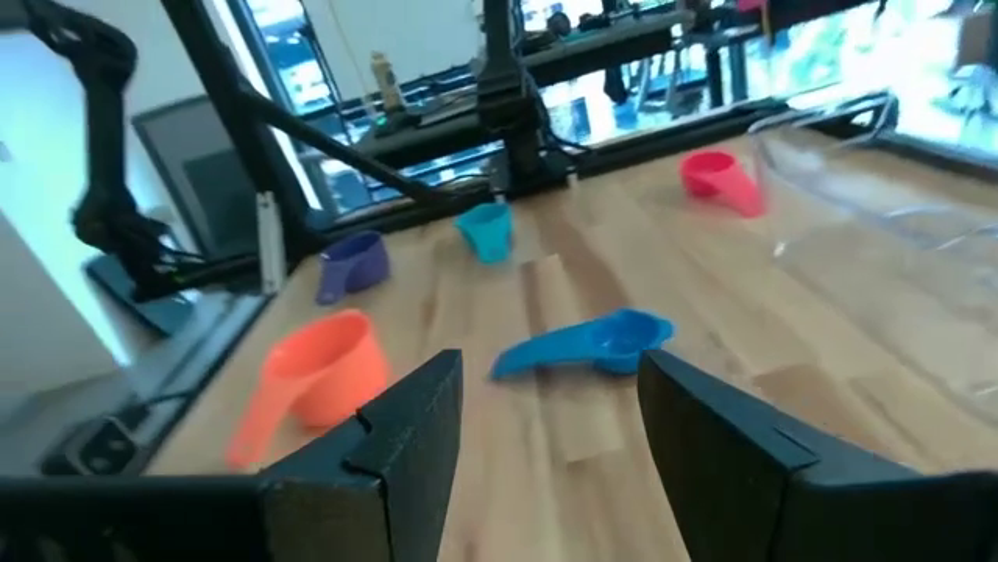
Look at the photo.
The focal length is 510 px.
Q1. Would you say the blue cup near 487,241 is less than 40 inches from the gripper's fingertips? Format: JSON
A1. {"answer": true}

